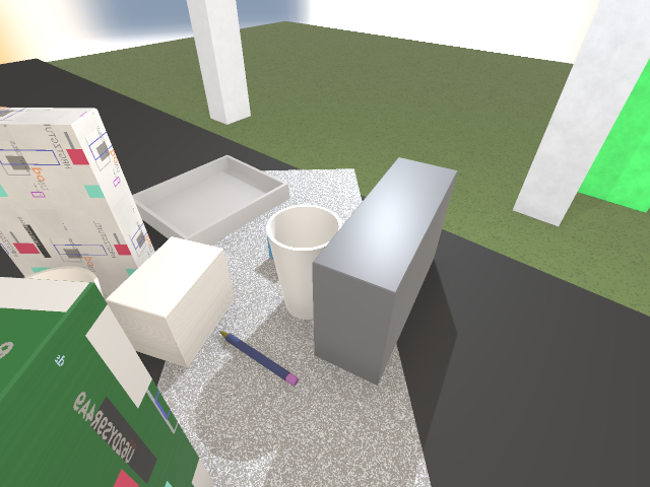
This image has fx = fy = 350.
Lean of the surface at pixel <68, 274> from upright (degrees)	10
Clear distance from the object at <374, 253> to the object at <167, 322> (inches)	4.2
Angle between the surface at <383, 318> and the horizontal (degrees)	90
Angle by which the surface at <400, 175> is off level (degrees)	0
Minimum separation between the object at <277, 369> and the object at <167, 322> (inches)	0.3
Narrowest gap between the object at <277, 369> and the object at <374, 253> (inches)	1.1
